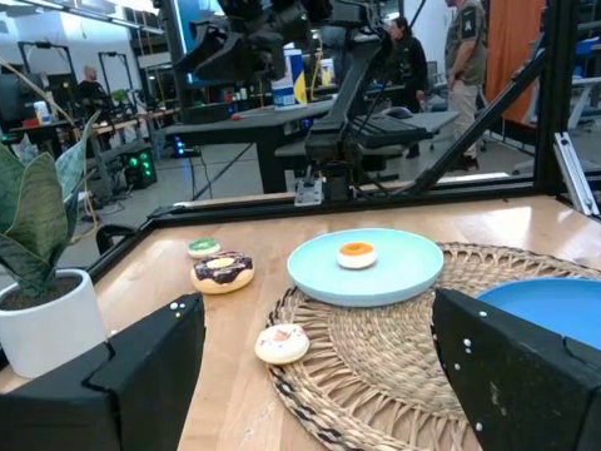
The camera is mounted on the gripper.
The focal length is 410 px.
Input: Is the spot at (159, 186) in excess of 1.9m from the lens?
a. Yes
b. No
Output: a. Yes
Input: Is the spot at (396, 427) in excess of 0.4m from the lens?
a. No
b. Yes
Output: a. No
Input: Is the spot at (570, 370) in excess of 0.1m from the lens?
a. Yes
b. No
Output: b. No
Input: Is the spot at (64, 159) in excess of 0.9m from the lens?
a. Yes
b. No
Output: b. No
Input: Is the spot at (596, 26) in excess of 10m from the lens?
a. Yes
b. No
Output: b. No
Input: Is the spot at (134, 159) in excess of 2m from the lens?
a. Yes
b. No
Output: a. Yes
